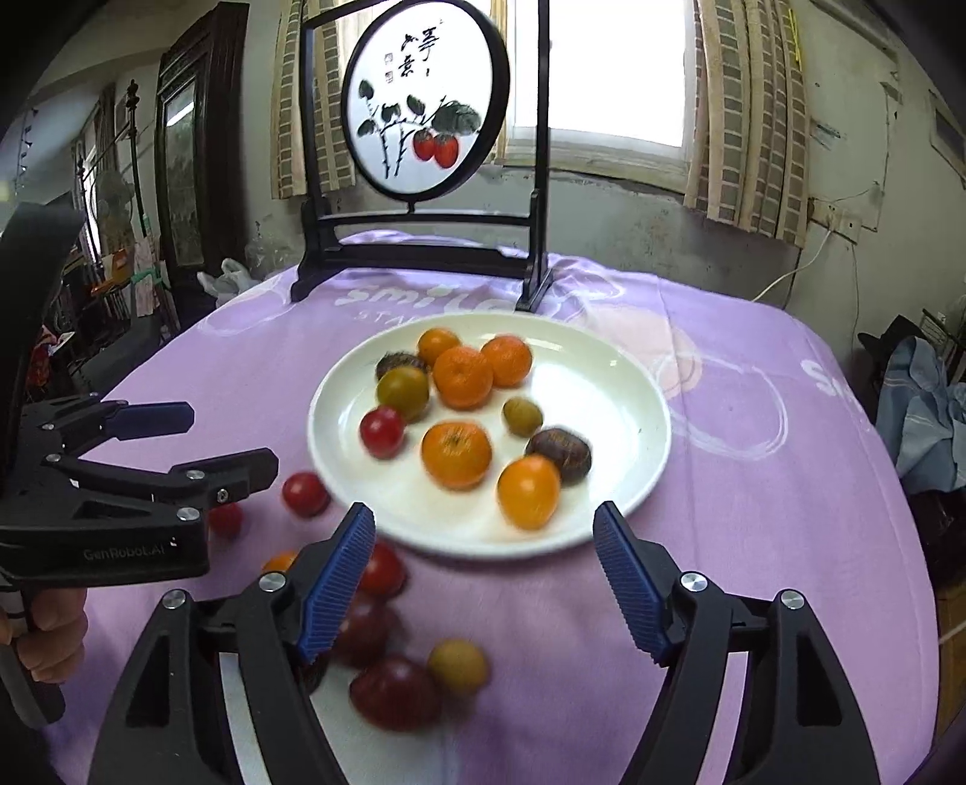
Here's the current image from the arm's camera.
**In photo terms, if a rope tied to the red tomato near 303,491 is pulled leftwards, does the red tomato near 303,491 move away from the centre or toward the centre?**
away from the centre

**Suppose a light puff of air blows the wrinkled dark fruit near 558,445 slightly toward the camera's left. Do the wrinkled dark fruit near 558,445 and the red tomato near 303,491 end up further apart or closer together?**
closer together

